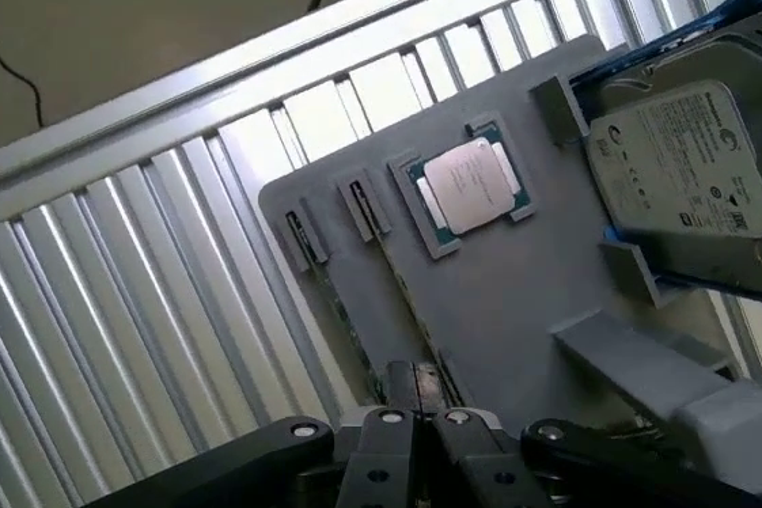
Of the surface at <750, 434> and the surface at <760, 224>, the surface at <760, 224> is lower.
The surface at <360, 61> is 0.000m above the table.
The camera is 0.302m above the table.
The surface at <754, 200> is 0.118m above the table.
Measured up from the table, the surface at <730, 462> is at 0.141m.
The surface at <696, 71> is 0.119m above the table.
